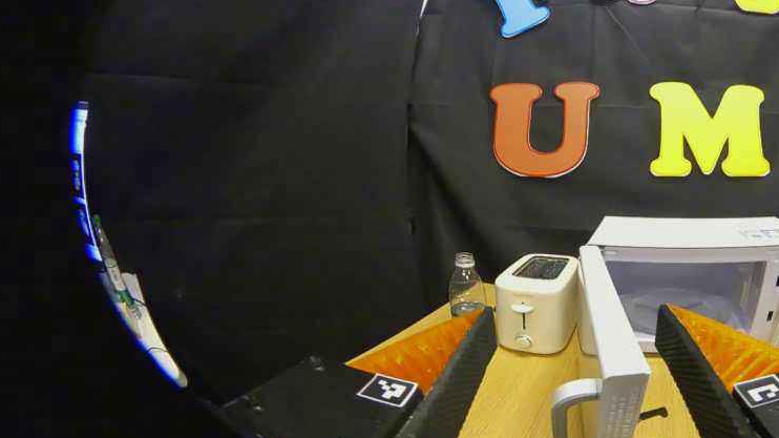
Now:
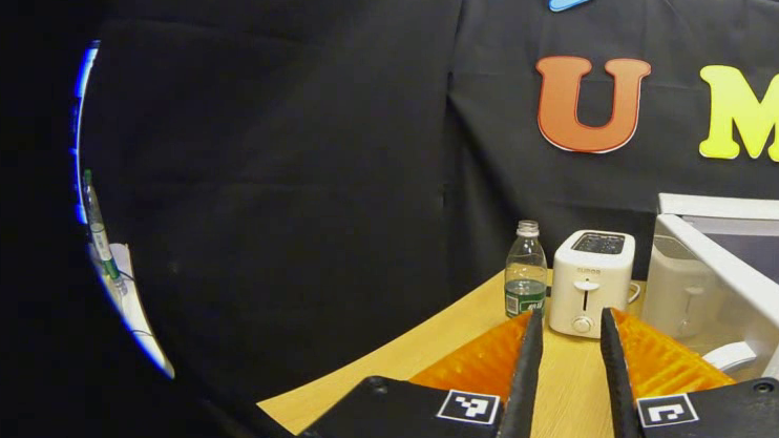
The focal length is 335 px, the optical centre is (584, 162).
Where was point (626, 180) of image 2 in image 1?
[579, 202]
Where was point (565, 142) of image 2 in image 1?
[519, 168]
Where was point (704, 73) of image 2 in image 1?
[654, 90]
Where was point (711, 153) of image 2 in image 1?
[662, 172]
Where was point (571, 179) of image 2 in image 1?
[527, 203]
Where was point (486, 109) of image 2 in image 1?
[444, 139]
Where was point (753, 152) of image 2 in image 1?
[705, 169]
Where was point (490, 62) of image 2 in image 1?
[446, 92]
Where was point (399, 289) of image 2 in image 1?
[378, 308]
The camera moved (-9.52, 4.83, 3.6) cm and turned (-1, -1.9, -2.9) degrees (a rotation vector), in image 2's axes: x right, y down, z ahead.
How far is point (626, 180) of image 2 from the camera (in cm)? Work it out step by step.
Match in image 1: (579, 202)
Lens distortion: small
Without the rotation = (579, 202) rotated by (1, 1.9, 2.9) degrees = (588, 196)
Disparity in x = 588 − 626 = -38 px
Pixels from centre = 588 − 584 = 4 px
Depth = (focal length × move right − pixels from centre × move ahead) ÷ disparity = (335 × (-9.52) − 4 × 3.6) ÷ (-38) = (-3189.2 − 14.4) ÷ (-38) = -3203.6 ÷ (-38) = 84.3 cm
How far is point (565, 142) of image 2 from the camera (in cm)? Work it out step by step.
Match in image 1: (519, 168)
Lens distortion: small
Without the rotation = (519, 168) rotated by (1, 1.9, 2.9) degrees = (530, 159)
Disparity in x = 530 − 565 = -35 px
Pixels from centre = 530 − 584 = -54 px
Depth = (focal length × move right − pixels from centre × move ahead) ÷ disparity = (335 × (-9.52) − (-54) × 3.6) ÷ (-35) = (-3189.2 − (-194.4)) ÷ (-35) = -2994.8 ÷ (-35) = 85.6 cm
